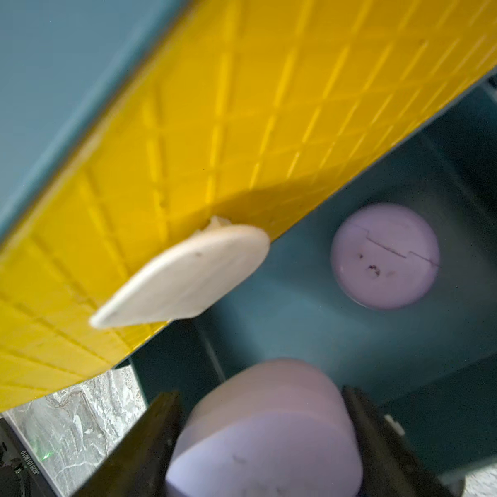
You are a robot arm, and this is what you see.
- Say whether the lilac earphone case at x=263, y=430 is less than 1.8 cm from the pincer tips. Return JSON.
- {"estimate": false}
